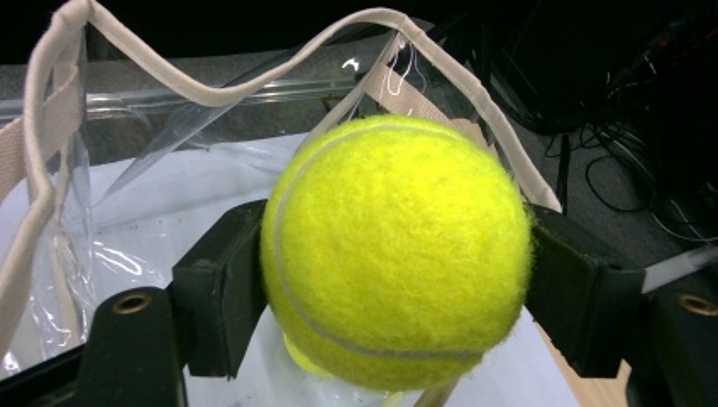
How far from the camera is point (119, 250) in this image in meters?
0.293

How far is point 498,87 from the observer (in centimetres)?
148.8

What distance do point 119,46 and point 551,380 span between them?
392 mm

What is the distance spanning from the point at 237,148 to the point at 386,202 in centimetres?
31.9

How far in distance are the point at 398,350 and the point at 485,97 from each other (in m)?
0.189

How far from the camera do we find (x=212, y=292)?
0.220ft

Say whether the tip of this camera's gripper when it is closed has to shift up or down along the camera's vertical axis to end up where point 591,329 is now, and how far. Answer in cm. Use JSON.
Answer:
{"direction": "down", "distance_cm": 1.7}

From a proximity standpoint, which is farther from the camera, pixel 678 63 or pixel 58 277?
pixel 678 63

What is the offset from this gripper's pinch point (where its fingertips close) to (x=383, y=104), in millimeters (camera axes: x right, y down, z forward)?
(10, -80, 164)

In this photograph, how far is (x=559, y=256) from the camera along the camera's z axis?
0.253ft

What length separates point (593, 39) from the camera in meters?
1.178

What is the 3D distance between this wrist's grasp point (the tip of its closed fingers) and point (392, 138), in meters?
0.040

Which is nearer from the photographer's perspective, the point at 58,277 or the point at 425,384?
the point at 425,384

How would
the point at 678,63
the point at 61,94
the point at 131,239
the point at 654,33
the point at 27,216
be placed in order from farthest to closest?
1. the point at 678,63
2. the point at 654,33
3. the point at 131,239
4. the point at 61,94
5. the point at 27,216

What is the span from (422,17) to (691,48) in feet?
3.236

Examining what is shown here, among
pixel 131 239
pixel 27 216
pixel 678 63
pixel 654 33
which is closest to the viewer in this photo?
pixel 27 216

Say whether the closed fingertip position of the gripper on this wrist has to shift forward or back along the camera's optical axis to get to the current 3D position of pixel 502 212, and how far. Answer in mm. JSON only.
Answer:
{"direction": "back", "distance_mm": 38}

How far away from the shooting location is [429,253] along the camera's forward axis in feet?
0.224

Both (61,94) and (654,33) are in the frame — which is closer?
(61,94)

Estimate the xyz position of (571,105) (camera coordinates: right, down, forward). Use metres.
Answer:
(0.797, -0.362, 1.369)

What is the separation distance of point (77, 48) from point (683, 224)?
1.806 metres

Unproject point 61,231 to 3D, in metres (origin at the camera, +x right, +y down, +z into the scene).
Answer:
(-0.226, 0.022, 0.279)

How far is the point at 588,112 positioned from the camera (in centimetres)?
144.1

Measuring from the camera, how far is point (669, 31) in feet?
4.283

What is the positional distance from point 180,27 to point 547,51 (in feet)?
3.910

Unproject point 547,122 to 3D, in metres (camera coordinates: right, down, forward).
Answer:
(0.742, -0.313, 1.436)

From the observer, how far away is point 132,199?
31.3cm
